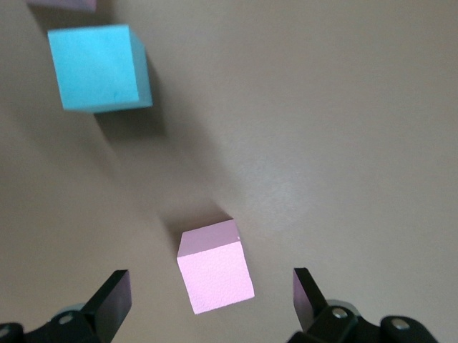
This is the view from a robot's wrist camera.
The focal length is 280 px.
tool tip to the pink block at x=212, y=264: 3.5 in.
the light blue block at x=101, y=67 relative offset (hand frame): 3.6 in left / 5.4 in up / 2.9 in forward.
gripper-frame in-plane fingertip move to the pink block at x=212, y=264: 0.2 in left / 1.3 in down.
